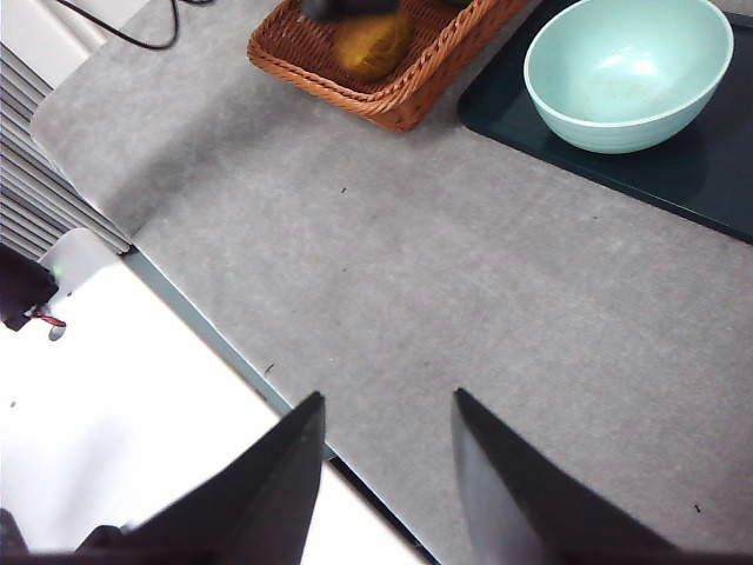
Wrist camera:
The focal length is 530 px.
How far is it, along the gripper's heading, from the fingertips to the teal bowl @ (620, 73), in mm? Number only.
308
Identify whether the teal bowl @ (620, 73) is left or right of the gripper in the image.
right
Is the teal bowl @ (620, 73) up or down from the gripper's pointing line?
up
